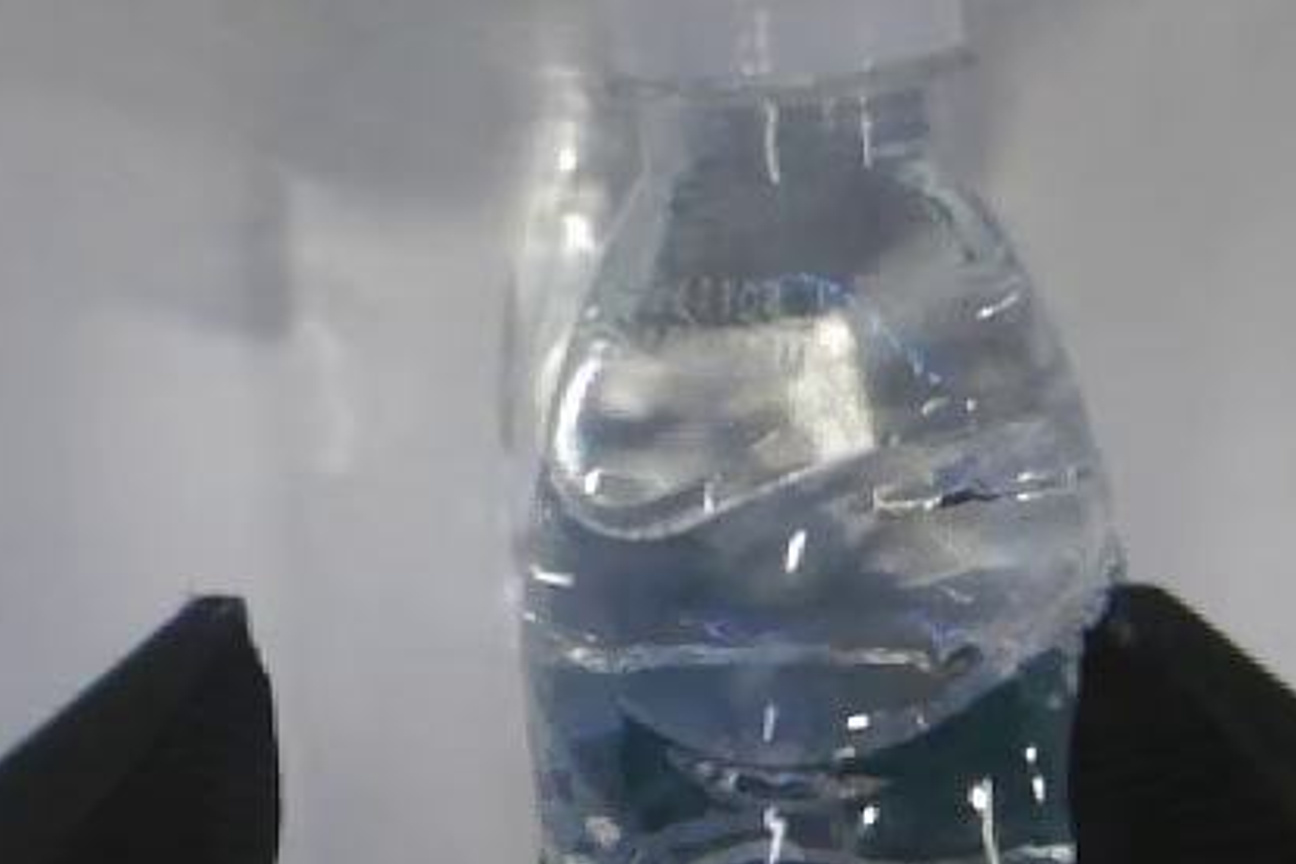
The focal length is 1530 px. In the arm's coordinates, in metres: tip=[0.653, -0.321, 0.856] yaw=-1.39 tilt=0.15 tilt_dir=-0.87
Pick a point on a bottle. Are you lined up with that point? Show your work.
Bottle: pixel (806, 471)
Spot straight below the gripper: (646, 543)
Error right in the picture ≈ 0.014 m
Error up in the picture ≈ 0.007 m
Picture right, in the arm's axes = (cos(yaw), sin(yaw)) = (cos(-1.39), sin(-1.39)) = (0.180, -0.984)
Picture up, in the arm's axes = (-sin(yaw), cos(yaw)) = (0.984, 0.180)
Move = error right · picture right + error up · picture up = 0.014 · (0.180, -0.984) + 0.007 · (0.984, 0.180) = (0.009, -0.013) m
Target = tip + move = (0.653, -0.321) + (0.009, -0.013) = (0.662, -0.334) m
Length of the move = √(0.009² + (-0.013)²) = 0.016 m
Lined up (within 0.02 m)? 0.016 < 0.02, so yes
